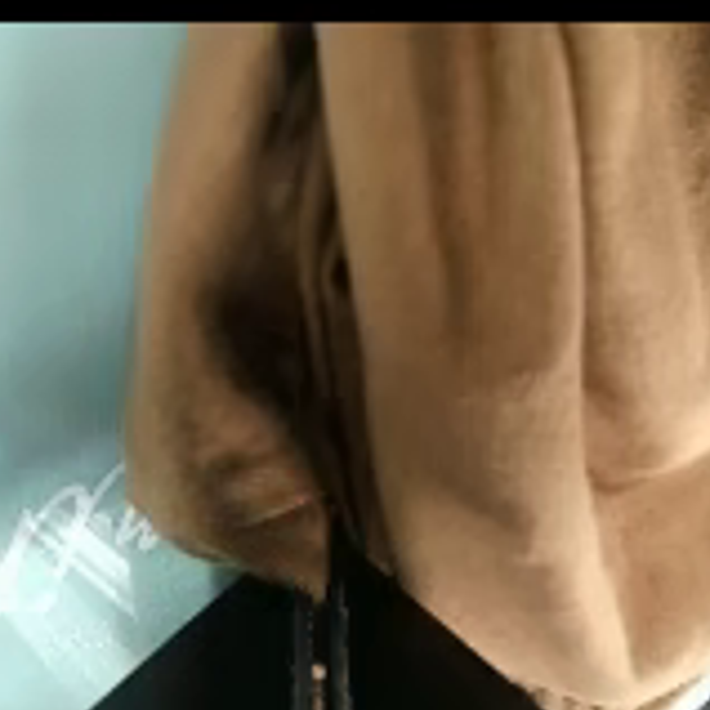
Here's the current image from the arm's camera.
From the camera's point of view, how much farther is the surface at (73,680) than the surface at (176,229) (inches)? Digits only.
1.4
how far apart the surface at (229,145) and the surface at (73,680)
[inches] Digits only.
3.7
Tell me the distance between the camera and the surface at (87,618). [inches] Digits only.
6.7
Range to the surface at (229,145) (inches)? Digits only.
5.3
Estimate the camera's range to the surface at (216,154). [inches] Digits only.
5.3
